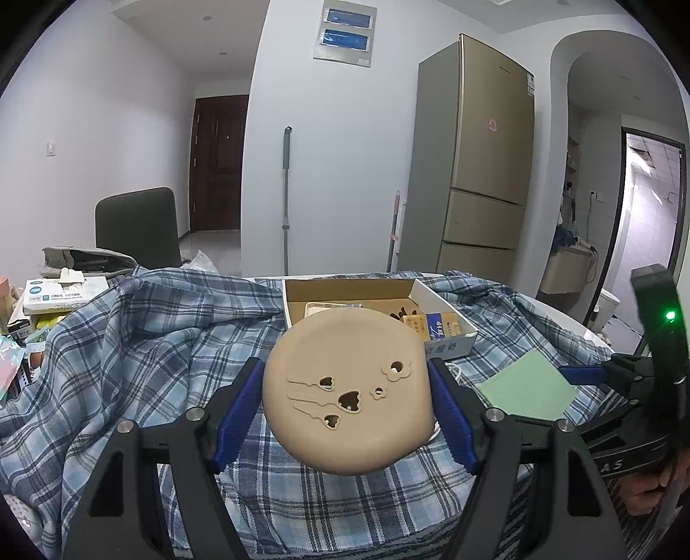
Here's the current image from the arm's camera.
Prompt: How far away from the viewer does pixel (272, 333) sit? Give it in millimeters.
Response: 349 mm

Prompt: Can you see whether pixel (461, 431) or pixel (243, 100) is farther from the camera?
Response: pixel (243, 100)

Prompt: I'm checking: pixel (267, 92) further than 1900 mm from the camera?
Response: no

